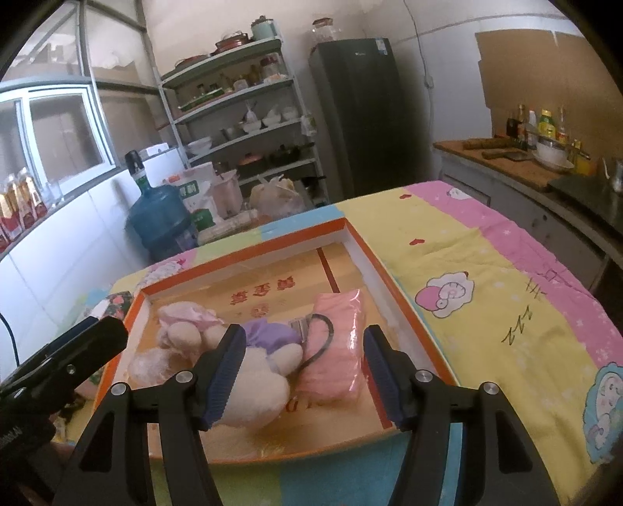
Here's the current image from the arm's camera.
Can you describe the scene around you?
I'm in a kitchen, facing a table with a colourful cartoon-patterned cloth and a shallow open box holding soft toys and a pink package. Behind it are metal shelves stacked with dishes, a tall dark fridge and a counter with bottles on it. A large blue water bottle stands by the window on the left.
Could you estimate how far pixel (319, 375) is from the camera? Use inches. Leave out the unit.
5.8
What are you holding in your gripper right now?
Nothing, my gripper is open and empty.
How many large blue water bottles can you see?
Just one.
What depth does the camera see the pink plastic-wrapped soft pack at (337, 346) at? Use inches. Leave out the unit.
6.3
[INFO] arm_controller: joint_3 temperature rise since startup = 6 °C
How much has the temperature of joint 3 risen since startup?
It has risen by 6 °C since startup.
